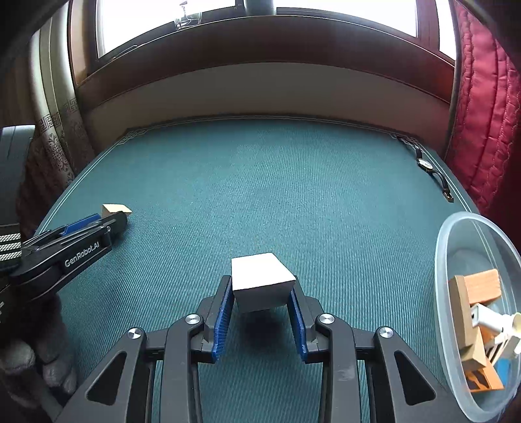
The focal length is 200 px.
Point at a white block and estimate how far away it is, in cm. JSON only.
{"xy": [263, 284], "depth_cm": 9.1}
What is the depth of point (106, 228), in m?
0.11
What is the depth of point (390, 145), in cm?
29.2
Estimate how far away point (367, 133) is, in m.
0.32
